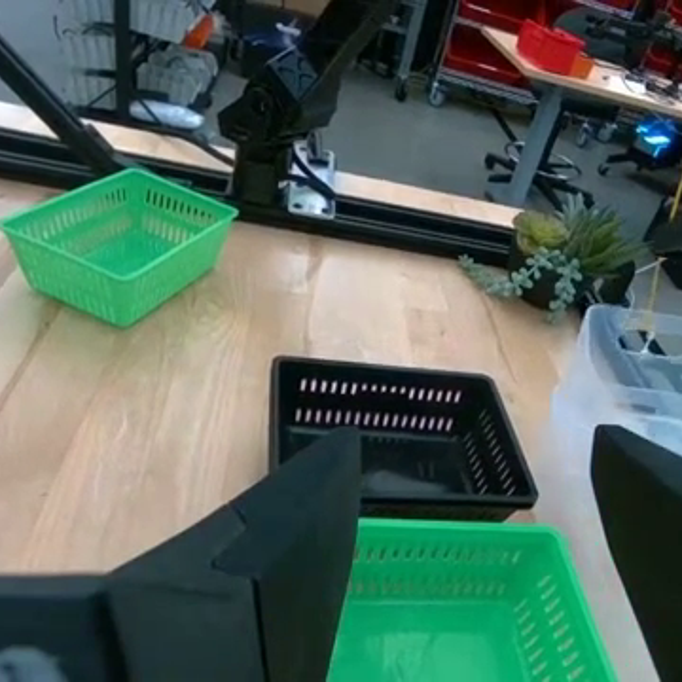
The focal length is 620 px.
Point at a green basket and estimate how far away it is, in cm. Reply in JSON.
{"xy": [116, 243], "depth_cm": 54.4}
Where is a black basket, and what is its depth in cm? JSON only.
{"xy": [444, 465], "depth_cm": 43.3}
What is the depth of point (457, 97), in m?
4.580
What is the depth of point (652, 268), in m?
0.437
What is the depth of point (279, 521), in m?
0.069
